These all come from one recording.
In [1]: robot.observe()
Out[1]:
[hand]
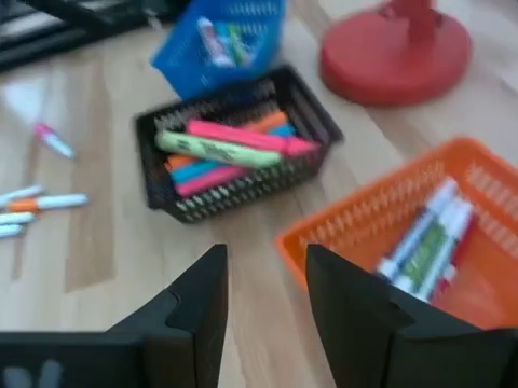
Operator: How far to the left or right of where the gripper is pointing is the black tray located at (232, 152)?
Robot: Left by 0.5 inches
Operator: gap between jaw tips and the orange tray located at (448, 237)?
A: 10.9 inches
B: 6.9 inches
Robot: B: 6.9 inches
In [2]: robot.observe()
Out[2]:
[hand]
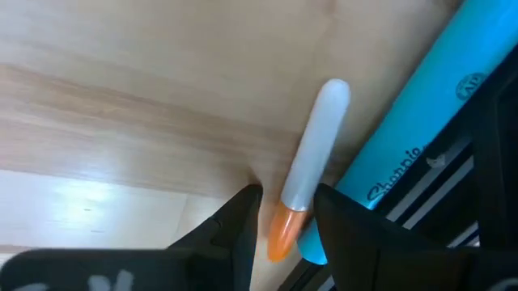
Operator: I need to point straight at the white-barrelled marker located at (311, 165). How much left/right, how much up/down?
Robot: Right by 0.3 inches, up by 0.6 inches
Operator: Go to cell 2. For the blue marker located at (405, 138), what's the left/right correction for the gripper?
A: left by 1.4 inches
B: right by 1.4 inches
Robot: B: right by 1.4 inches
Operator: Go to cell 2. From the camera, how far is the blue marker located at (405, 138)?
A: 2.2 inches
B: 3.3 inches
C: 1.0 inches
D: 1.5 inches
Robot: B: 3.3 inches
